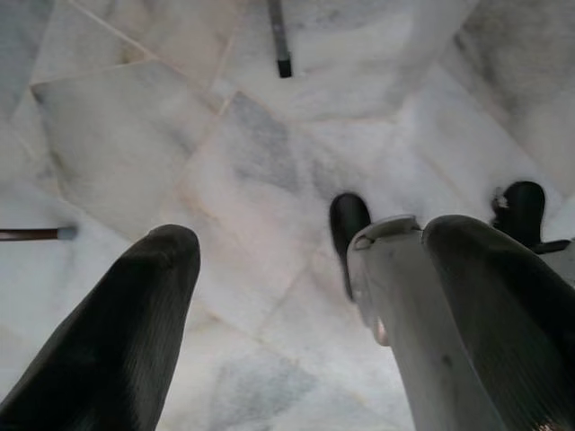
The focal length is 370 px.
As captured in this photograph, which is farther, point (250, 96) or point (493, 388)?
point (250, 96)

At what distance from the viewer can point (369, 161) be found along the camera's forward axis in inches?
23.99

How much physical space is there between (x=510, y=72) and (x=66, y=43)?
2.474ft

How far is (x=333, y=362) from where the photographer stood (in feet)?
2.123

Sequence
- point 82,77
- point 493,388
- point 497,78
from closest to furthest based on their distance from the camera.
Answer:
point 493,388
point 497,78
point 82,77

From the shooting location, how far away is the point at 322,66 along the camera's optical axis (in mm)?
598

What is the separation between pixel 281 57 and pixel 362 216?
289mm

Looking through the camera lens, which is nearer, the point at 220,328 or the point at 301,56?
the point at 301,56

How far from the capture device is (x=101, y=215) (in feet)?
2.149

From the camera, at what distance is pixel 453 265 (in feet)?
0.288

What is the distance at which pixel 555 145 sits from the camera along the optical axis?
1.926ft

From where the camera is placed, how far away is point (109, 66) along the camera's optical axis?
62.9 centimetres

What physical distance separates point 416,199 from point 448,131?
124mm

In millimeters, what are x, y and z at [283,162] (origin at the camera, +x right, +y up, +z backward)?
(-11, 95, -620)

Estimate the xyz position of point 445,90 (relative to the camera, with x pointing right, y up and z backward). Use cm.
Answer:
(25.4, 20.9, -59.1)

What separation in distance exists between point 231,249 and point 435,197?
1.180ft

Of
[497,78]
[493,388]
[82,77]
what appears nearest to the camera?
[493,388]

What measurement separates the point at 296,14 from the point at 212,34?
0.474ft

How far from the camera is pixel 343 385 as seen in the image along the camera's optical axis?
2.133 feet

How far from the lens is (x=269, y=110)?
61.2cm

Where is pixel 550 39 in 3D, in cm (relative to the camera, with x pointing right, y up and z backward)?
(41.4, 28.4, -57.2)

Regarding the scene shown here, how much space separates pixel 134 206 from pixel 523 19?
71.8 centimetres
